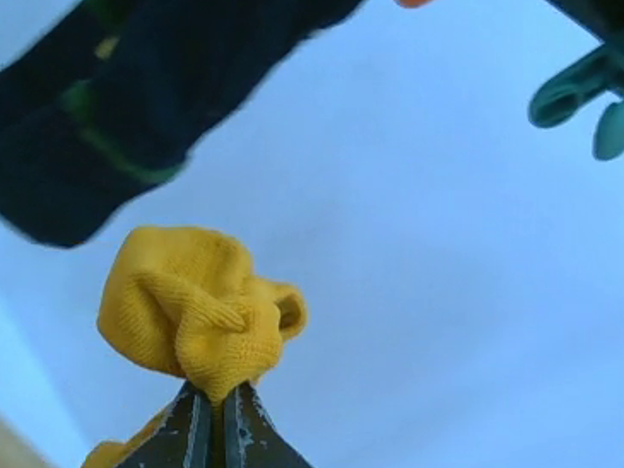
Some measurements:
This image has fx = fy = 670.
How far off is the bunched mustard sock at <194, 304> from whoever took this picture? 129 millimetres
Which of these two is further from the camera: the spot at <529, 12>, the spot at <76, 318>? the spot at <76, 318>
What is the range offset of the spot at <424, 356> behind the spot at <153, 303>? 385 millimetres
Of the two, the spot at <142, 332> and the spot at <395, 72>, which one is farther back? the spot at <395, 72>
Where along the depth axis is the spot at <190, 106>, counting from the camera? 310 millimetres
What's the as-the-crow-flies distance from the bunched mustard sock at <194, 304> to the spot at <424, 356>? 412 millimetres
